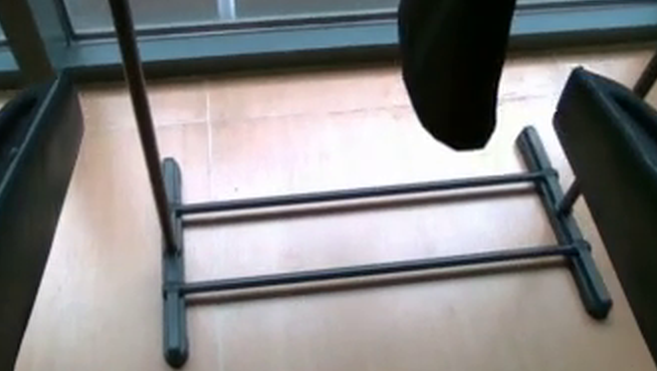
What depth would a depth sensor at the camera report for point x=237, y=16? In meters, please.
1.47 m
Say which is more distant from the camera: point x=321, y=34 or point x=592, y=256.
point x=321, y=34
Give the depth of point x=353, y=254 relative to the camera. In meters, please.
1.27 m
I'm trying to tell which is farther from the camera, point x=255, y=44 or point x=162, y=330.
point x=255, y=44
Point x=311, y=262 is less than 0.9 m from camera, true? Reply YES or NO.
NO
